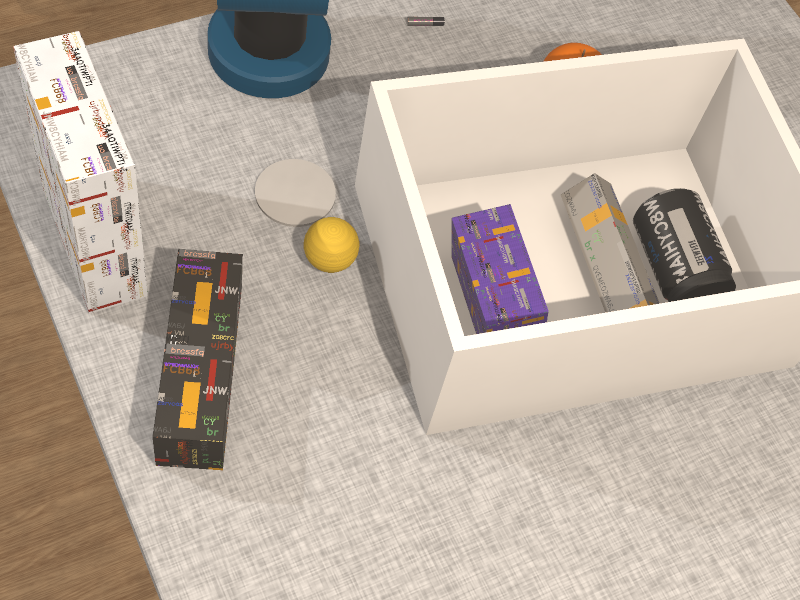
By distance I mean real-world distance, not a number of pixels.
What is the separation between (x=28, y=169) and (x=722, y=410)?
29.81 inches

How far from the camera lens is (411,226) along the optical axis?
113.0 cm

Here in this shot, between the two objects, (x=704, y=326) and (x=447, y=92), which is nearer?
(x=704, y=326)

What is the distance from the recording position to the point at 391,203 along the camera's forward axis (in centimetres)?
119.1

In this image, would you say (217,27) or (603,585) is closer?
(603,585)

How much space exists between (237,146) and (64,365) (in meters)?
1.00

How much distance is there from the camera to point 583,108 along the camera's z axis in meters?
1.30

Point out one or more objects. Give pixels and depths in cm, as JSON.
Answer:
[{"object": "ball", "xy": [331, 244], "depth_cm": 123.6}, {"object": "box", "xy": [608, 245], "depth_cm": 128.2}]

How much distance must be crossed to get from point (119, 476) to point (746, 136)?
0.72 metres

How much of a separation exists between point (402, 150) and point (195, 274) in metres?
0.23

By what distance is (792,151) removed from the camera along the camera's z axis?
47.92 inches

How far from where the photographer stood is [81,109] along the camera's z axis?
107.6 cm

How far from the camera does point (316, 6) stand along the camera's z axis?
1289 millimetres

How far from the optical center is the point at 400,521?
1.15 metres

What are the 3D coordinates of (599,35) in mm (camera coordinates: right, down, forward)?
(241, -319, 1500)

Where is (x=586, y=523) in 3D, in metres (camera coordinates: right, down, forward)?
(0.176, 0.211, 1.173)

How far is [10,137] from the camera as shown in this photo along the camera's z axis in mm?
1318

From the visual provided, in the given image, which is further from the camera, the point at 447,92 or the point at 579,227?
the point at 579,227
